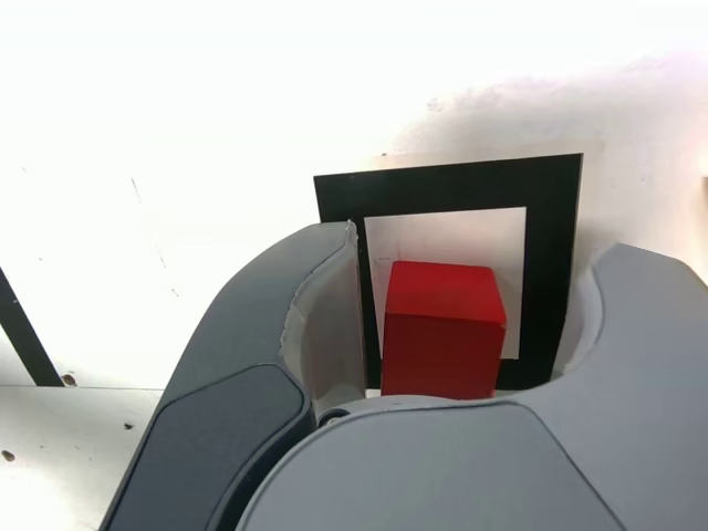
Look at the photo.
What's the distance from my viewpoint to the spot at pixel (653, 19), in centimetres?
12.9
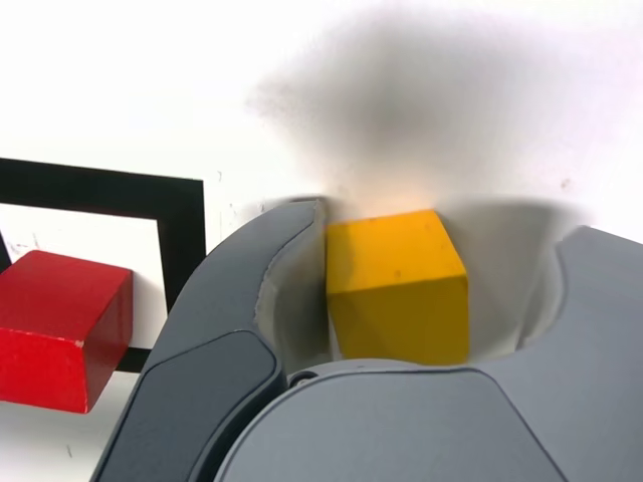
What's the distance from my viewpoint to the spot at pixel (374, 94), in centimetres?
12.1
